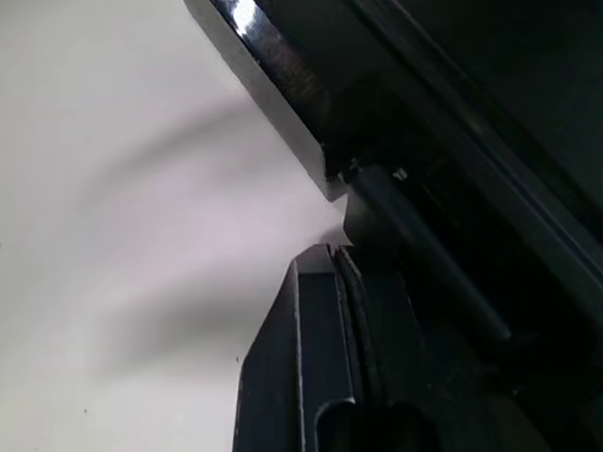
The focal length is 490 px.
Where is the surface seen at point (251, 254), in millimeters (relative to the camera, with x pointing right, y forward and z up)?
(-11, 103, -6)

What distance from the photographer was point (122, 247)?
0.109 m

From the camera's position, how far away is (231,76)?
113 mm

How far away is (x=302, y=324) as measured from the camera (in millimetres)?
65

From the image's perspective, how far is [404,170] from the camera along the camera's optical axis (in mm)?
76

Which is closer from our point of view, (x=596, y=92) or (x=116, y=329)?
(x=596, y=92)

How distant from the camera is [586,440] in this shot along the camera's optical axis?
0.215ft

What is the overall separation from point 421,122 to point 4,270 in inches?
3.93

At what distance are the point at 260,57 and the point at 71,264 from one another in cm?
6.8

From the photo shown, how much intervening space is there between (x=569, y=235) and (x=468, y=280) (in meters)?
0.014

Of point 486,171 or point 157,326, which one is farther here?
point 157,326

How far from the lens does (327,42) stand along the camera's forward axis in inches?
2.93

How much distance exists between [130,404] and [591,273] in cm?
8.7

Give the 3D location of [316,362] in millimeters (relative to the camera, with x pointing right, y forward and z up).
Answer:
(2, 61, -17)

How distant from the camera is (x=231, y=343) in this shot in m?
0.100

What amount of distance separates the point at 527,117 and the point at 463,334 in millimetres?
32

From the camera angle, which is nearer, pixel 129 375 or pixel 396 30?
pixel 396 30

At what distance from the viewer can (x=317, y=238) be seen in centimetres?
10.1

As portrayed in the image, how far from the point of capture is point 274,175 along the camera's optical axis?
0.105 m

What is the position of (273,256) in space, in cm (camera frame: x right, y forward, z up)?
(-0.6, 10.2, -0.6)

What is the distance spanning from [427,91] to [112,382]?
0.084 m
